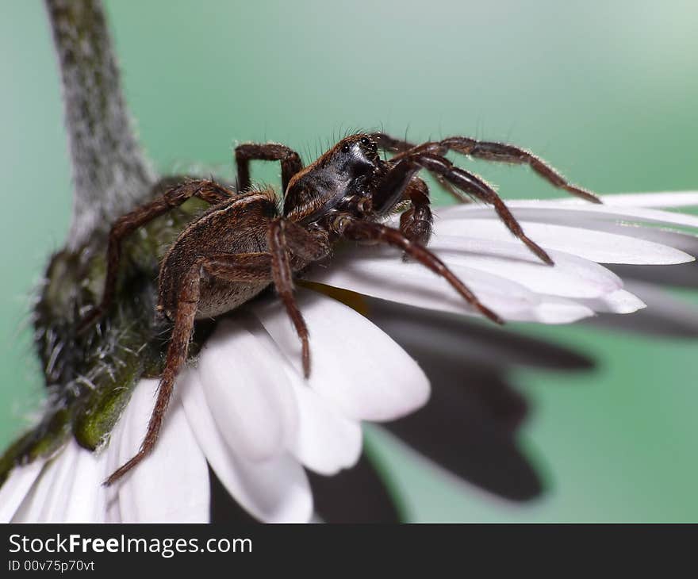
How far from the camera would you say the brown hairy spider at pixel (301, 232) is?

I'd say 3.9 centimetres.

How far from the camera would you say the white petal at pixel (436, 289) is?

I'd say 3.8 centimetres.

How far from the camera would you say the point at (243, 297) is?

I'd say 4.0 centimetres.

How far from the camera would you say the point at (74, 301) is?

I'd say 4.4 centimetres.

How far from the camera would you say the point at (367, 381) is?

I'd say 3.6 centimetres.

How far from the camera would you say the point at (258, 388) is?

I'd say 3.7 centimetres.

